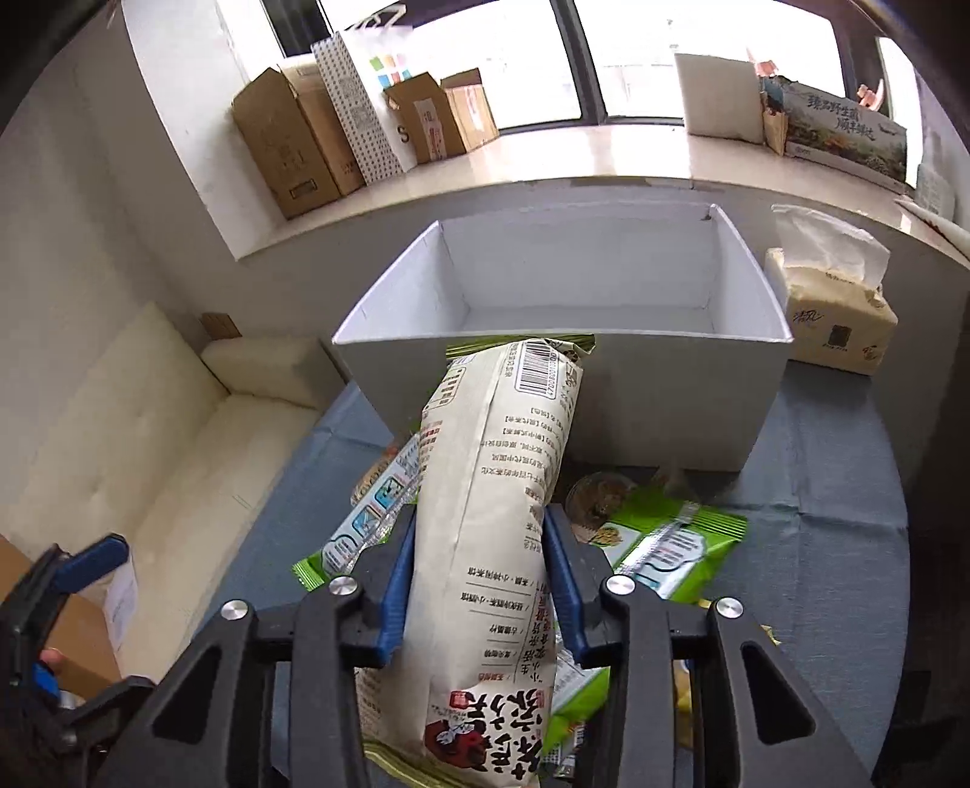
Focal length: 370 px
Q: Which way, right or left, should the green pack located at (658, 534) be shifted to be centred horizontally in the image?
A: Left
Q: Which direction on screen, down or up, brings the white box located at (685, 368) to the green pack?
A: Down
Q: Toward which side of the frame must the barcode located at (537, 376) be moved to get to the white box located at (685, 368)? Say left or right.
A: Right
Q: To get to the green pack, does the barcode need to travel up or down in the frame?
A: Down
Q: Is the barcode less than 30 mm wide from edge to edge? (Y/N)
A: Y
